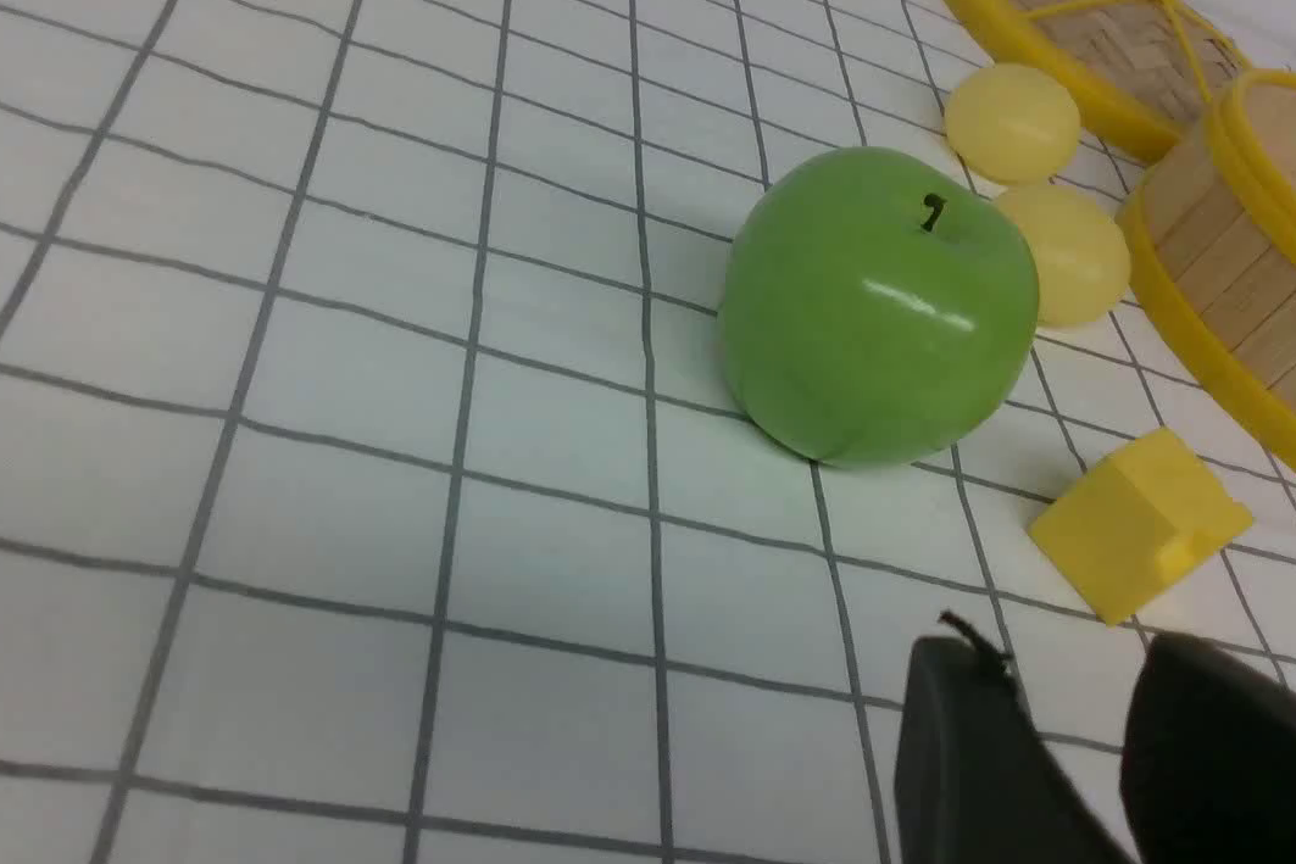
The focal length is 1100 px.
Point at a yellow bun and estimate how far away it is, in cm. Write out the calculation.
Pixel: (1012, 121)
Edge pixels: (944, 124), (1080, 124)
Size in pixels = 1080 − 944 = 136 px
Real size ≈ 5.1 cm
Depth = focal length × real size ÷ size in pixels = 1100 × 5.1 ÷ 136 = 41.2 cm
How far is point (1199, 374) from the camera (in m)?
0.406
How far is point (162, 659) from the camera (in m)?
0.198
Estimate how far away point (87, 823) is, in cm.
17.7
